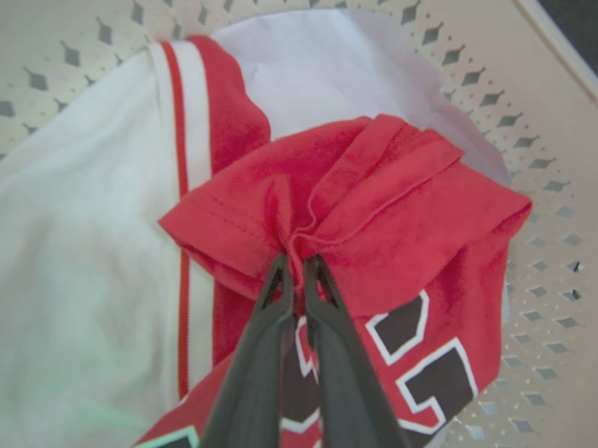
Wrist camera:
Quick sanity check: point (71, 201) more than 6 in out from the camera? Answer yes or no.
No.
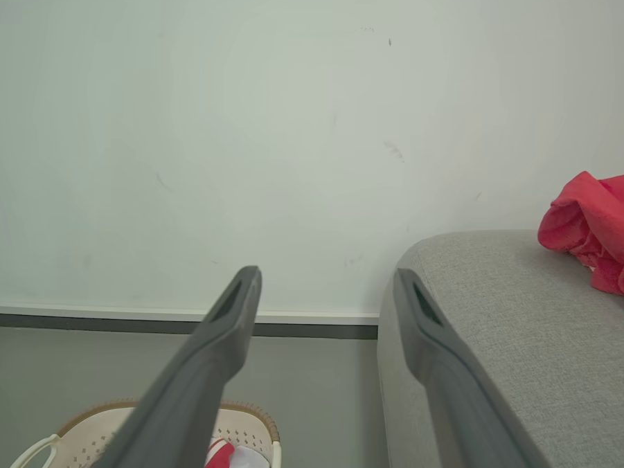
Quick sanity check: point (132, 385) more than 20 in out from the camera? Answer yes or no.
Yes.
